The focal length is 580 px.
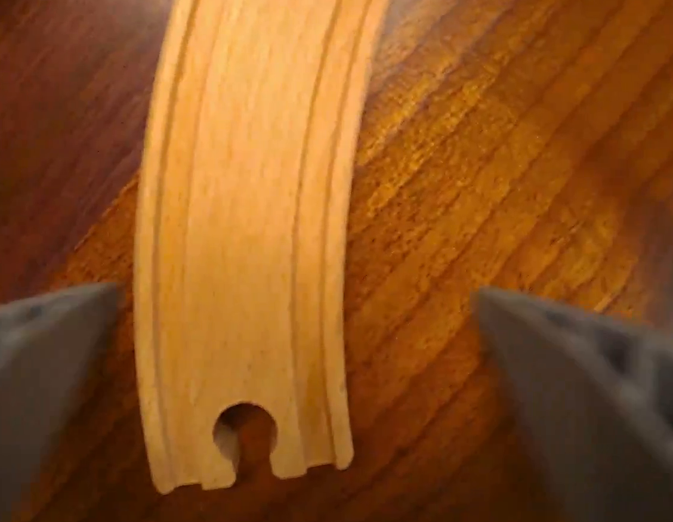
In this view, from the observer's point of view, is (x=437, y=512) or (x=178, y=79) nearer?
(x=178, y=79)

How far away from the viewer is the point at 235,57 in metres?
0.101

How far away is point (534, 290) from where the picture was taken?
0.128 m

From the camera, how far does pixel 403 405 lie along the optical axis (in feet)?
0.429

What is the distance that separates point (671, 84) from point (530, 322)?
0.068 metres

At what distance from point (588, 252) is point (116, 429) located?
0.357ft

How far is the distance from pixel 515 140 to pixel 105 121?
0.087 meters

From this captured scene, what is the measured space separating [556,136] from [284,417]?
0.080 metres

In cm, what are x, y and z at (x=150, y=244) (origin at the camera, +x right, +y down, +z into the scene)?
(-3.3, -0.2, 10.4)

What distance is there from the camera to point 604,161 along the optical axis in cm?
12.5

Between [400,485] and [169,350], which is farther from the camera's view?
[400,485]

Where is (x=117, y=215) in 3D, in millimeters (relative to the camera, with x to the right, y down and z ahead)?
(-45, -8, 118)

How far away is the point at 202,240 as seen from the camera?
4.18 inches

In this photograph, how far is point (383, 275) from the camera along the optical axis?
0.125 metres

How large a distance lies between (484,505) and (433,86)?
93 millimetres

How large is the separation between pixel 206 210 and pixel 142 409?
41mm

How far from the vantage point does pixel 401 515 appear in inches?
5.33

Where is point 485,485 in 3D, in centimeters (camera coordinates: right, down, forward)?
(3.3, 5.0, 13.6)

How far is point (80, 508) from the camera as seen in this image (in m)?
0.129

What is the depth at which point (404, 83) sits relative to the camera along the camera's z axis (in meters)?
0.118

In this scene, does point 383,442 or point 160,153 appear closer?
point 160,153
